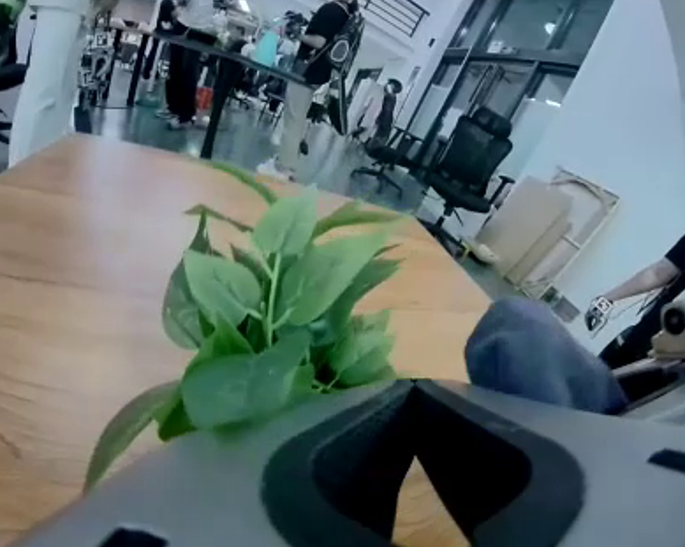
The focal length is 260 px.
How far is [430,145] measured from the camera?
4207 mm

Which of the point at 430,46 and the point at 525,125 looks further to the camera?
the point at 430,46

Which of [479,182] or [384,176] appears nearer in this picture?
[479,182]

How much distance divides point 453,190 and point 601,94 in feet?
6.782

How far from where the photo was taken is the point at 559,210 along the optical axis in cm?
186.9

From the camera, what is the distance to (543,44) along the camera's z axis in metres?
2.214

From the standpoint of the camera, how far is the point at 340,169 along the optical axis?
115.00 inches

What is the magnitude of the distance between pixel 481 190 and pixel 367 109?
12.858 feet

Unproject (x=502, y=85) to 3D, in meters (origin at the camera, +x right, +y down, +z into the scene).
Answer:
(2.252, -2.844, 2.890)

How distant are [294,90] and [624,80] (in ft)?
9.943

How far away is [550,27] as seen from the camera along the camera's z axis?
206.4cm

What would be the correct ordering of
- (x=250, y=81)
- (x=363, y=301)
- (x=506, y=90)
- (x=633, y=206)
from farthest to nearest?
(x=250, y=81) > (x=506, y=90) > (x=633, y=206) > (x=363, y=301)

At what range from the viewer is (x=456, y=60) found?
367.8 centimetres

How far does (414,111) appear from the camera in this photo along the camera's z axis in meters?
4.636

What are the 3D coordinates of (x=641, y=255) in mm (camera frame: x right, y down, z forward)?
(2354, -91, 1276)

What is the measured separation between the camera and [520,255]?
210.5 centimetres

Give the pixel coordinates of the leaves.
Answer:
[270, 322]

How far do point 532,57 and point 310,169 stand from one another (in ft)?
11.096
